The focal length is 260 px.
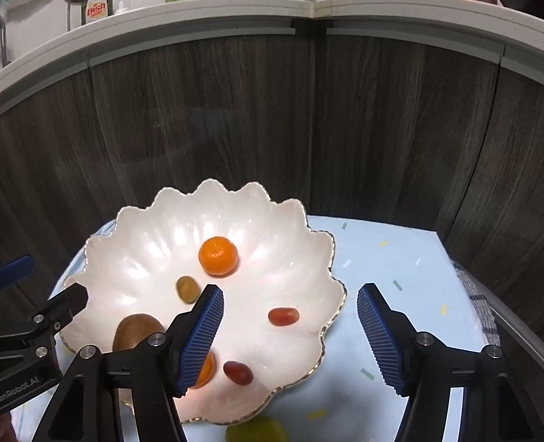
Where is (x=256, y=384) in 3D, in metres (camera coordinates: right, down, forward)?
(-0.015, 0.131, 0.175)

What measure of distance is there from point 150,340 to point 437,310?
280 millimetres

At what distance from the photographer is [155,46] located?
1.050ft

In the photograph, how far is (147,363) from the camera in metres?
0.064

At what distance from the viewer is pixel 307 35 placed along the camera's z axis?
42.7 centimetres

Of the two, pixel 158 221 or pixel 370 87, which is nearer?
pixel 158 221

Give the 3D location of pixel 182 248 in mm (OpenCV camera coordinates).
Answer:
(-115, 35, 314)

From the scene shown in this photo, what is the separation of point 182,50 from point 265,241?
35.2 cm

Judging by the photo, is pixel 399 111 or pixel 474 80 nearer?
pixel 474 80

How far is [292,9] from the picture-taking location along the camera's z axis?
0.363 metres

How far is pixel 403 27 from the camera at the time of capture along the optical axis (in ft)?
0.852

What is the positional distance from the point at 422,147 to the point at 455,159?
6.0 centimetres

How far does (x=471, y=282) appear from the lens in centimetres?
25.4

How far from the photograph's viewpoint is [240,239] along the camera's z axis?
314 mm

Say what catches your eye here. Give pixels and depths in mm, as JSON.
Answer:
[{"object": "light blue cloth", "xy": [394, 266], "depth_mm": 287}]

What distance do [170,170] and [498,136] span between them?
1.786 feet

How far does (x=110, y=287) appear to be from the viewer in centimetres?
24.9
